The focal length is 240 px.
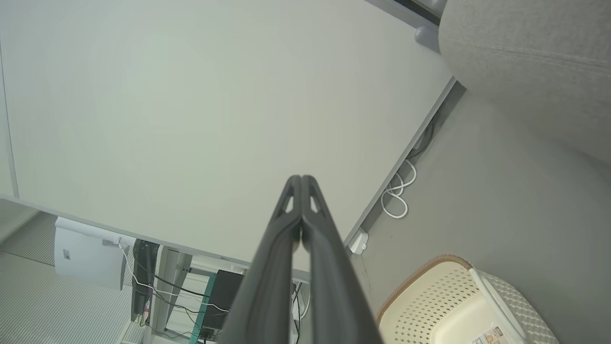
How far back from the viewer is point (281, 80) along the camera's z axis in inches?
24.73

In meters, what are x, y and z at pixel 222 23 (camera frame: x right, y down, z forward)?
(-0.201, -0.355, 0.556)

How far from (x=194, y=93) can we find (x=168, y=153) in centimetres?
21.5

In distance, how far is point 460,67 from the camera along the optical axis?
320mm

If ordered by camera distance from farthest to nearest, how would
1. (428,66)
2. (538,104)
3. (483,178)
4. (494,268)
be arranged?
(428,66) → (483,178) → (494,268) → (538,104)

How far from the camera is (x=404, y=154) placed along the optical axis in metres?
0.762

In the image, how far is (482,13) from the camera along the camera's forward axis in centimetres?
24.6

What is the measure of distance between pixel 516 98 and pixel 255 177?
66.2 cm

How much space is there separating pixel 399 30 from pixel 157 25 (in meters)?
0.603

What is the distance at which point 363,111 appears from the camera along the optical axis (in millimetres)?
685

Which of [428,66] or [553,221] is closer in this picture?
[553,221]

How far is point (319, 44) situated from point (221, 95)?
0.294 meters

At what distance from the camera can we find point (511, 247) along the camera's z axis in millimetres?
452

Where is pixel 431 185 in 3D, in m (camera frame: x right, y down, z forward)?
(0.384, 0.046, 0.703)

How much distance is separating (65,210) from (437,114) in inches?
52.61

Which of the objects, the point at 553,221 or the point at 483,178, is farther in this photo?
the point at 483,178

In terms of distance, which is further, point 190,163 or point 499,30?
point 190,163

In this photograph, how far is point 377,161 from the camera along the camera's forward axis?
770 millimetres

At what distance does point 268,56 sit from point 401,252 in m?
0.698

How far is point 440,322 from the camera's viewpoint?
515 millimetres

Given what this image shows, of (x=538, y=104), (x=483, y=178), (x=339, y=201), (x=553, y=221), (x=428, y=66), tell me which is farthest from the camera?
(x=339, y=201)

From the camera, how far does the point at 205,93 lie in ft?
2.078

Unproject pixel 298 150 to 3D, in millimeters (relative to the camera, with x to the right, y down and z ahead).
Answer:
(-21, -62, 731)
